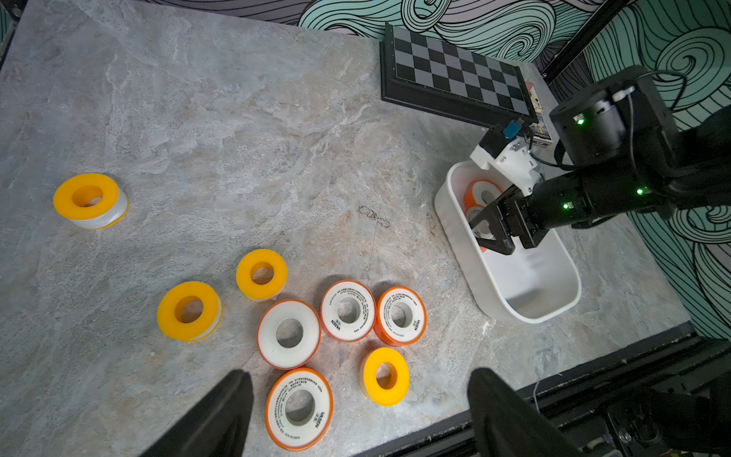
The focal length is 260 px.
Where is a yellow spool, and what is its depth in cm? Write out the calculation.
Position in the image: (387, 395)
Edges: (359, 377), (409, 377)
Size in the image = 409 - 359 = 50 px
Real size ≈ 6.1 cm
Depth = focal length * real size / size in the image = 260 * 6.1 / 50 = 31.7 cm
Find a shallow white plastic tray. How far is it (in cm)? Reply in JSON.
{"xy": [524, 286], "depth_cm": 42.5}
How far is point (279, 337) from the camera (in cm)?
31.7
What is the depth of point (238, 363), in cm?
29.7
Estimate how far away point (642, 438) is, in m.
0.36
